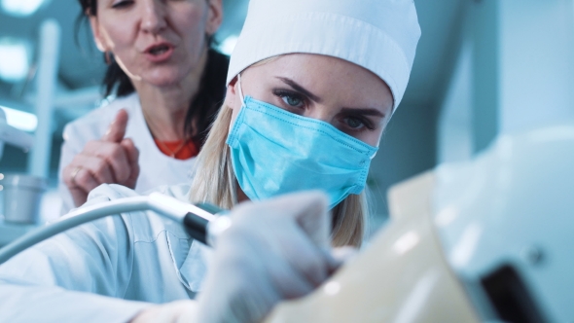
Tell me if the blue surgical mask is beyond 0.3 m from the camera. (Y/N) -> Y
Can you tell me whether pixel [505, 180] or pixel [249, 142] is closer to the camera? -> pixel [505, 180]
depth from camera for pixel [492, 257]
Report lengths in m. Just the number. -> 0.471
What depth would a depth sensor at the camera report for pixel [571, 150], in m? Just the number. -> 0.476
